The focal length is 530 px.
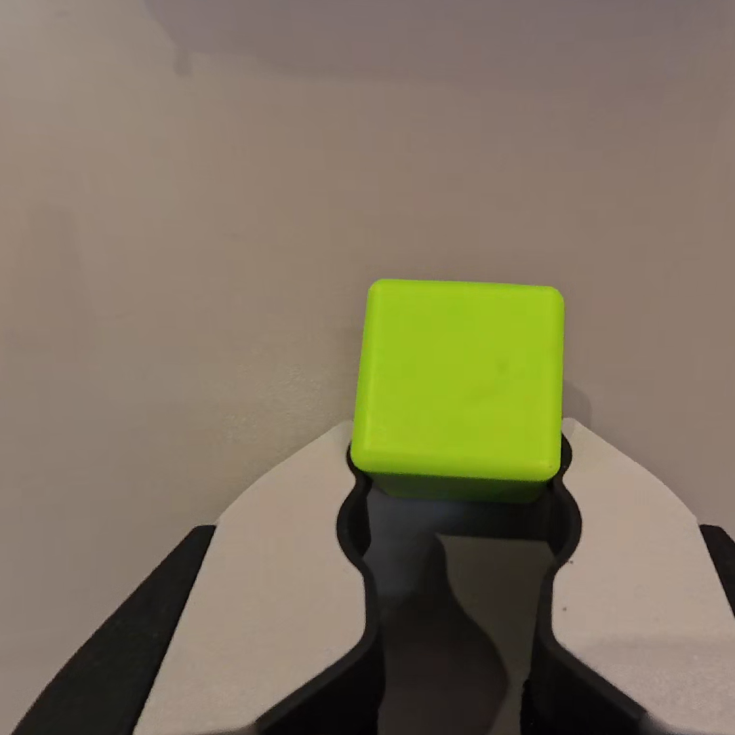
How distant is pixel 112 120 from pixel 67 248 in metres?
0.047

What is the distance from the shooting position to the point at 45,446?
166 millimetres

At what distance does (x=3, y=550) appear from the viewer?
0.156 m

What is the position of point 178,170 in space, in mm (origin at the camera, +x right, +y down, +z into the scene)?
(-55, -57, 195)

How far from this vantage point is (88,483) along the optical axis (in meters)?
0.159

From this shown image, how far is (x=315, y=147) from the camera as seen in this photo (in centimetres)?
18.8

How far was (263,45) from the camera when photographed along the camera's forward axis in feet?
0.681

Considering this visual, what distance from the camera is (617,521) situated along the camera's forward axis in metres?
0.083

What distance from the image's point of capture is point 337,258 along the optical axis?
0.172 meters

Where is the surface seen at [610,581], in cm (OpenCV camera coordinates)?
(3.7, 3.3, 7.0)

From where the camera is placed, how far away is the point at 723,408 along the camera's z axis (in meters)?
0.130

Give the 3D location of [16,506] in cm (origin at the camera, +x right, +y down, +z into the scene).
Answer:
(-9.3, 4.1, 16.1)

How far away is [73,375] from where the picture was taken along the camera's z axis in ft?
0.568
